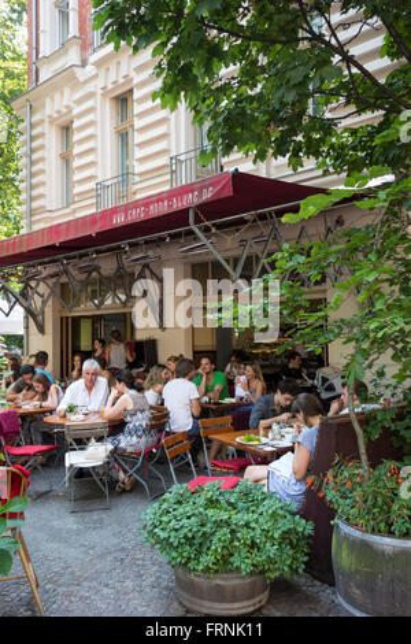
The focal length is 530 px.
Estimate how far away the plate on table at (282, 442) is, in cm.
541.4
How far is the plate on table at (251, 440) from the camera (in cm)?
552.7
